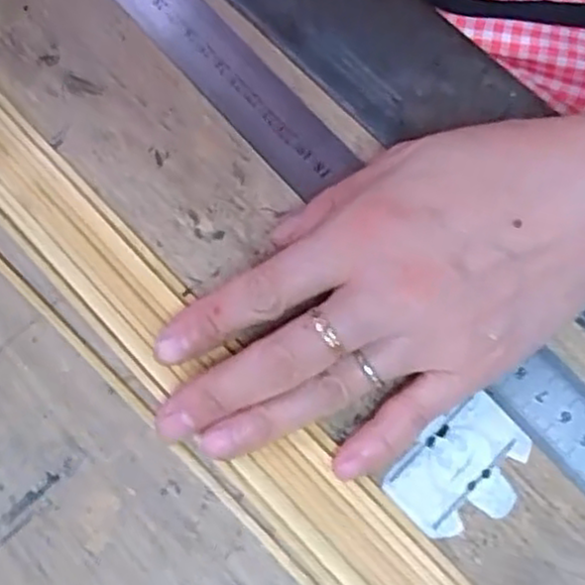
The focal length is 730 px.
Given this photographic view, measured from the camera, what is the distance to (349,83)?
286 millimetres

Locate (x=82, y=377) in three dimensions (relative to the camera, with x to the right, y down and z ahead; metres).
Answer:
(-0.073, 0.029, 0.259)

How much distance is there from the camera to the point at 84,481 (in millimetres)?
252

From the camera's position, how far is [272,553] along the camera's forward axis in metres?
0.247

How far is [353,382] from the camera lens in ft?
0.801

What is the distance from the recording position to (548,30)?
36.8cm

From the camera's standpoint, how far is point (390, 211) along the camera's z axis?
0.238m

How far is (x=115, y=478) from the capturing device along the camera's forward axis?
252mm

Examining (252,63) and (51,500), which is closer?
(51,500)

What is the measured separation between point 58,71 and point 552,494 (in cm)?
24.0

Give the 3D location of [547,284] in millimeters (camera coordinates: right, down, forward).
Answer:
(82, -4, 240)

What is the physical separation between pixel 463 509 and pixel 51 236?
0.173 meters

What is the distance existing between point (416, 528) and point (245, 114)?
162mm

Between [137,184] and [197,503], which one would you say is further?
[137,184]

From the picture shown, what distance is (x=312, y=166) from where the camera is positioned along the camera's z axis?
0.280 metres

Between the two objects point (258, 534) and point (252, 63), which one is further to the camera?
point (252, 63)

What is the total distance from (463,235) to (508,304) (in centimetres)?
2.7

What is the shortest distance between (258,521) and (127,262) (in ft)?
0.329

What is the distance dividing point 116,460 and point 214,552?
44 mm

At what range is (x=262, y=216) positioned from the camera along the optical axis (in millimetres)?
275

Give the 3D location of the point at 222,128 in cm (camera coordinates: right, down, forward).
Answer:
(-2.8, -6.5, 28.3)
